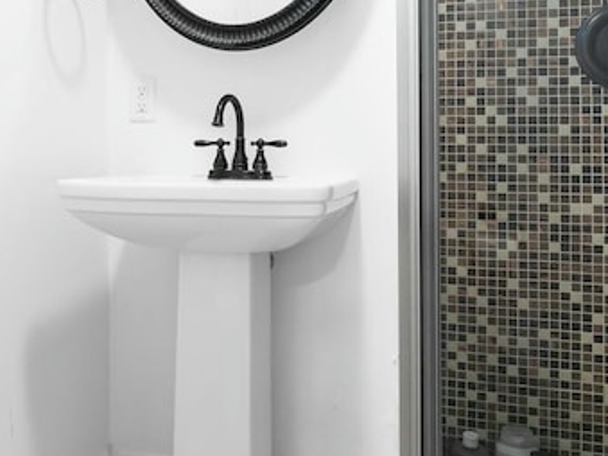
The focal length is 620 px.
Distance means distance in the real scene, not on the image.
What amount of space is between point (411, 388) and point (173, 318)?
818 mm

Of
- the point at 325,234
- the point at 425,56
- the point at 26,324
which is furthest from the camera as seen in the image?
the point at 325,234

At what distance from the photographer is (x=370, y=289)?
1.68 metres

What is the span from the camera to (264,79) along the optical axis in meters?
1.70

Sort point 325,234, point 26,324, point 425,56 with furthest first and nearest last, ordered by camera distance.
point 325,234 > point 26,324 > point 425,56

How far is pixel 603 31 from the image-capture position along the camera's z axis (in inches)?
43.4

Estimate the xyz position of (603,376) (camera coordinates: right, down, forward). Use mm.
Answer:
(531, 264, 1167)

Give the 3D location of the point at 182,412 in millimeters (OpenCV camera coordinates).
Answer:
(-286, 427, 1429)

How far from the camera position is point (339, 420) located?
1.70 meters

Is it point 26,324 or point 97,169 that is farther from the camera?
point 97,169

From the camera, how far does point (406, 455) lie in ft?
4.03

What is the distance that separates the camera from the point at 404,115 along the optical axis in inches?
47.9

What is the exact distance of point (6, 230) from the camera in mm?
1353

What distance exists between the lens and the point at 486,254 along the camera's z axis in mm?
1194

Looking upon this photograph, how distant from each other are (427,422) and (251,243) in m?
0.49

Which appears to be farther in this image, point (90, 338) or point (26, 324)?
point (90, 338)

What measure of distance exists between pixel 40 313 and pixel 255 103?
79cm

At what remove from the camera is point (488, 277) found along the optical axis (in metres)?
1.20

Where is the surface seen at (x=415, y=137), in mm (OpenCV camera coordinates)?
(210, -174, 1210)

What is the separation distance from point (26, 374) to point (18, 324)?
13 cm

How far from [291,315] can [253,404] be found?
0.36 m

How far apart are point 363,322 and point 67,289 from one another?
795mm
